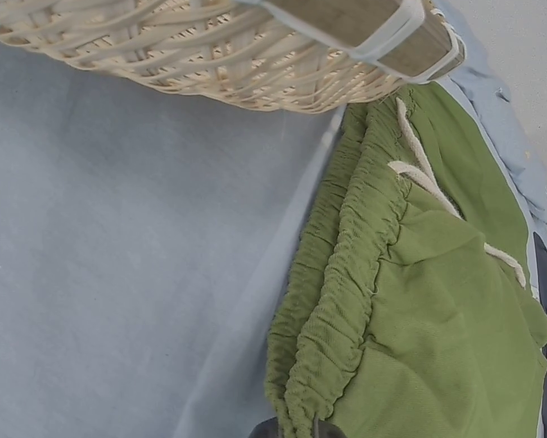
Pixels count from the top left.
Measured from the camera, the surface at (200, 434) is 7.4 centimeters away.
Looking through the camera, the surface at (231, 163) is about 12.0 centimeters away.
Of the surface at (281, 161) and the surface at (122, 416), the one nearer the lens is the surface at (122, 416).
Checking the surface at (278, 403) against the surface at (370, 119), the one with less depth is the surface at (278, 403).
